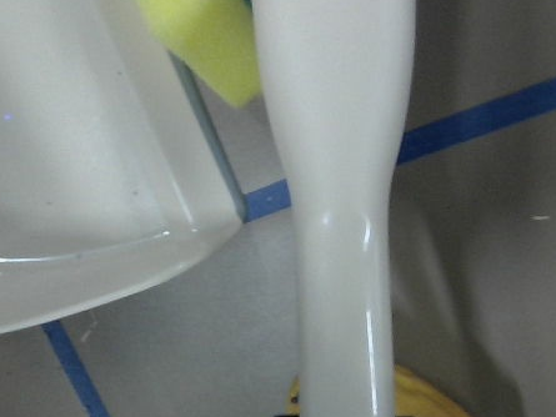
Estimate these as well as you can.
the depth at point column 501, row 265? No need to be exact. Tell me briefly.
Roughly 0.20 m from the viewpoint.

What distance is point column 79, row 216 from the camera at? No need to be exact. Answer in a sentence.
It's about 0.23 m away.

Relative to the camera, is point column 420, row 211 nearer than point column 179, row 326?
yes

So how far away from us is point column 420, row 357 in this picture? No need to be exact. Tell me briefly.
Looks like 0.22 m.

